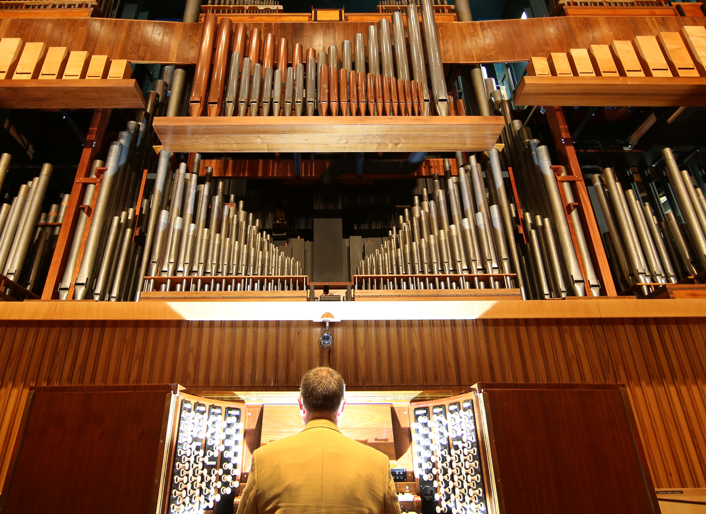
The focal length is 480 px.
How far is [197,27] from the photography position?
5112 mm

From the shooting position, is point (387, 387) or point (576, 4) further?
point (576, 4)

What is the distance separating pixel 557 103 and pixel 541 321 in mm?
2033

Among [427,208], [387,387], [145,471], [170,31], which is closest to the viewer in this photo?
[145,471]

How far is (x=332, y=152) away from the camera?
4387mm

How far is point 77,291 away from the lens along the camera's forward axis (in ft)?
11.5

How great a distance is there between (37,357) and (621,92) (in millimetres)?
5220

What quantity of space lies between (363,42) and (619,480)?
13.2 ft

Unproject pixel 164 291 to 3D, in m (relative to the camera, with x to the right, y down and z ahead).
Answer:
(-1.40, 0.26, 3.47)

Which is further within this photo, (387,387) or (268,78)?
(268,78)

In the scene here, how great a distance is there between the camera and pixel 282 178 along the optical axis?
15.6ft

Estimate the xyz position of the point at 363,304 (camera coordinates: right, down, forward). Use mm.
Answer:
(67, 330, 3375)

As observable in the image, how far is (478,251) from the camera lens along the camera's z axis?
12.7 feet

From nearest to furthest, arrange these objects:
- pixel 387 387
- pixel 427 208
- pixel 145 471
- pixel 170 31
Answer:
1. pixel 145 471
2. pixel 387 387
3. pixel 427 208
4. pixel 170 31

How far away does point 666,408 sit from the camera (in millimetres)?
3477

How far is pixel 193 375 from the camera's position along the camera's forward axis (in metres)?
3.37

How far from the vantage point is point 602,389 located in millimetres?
2440

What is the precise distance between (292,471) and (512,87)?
594 cm

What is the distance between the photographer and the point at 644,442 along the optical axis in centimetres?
336

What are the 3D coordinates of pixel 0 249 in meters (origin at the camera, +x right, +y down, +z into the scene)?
(-2.88, -0.06, 3.72)

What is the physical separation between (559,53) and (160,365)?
14.5ft

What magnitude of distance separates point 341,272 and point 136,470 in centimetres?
261

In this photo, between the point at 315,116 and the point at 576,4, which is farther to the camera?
the point at 576,4
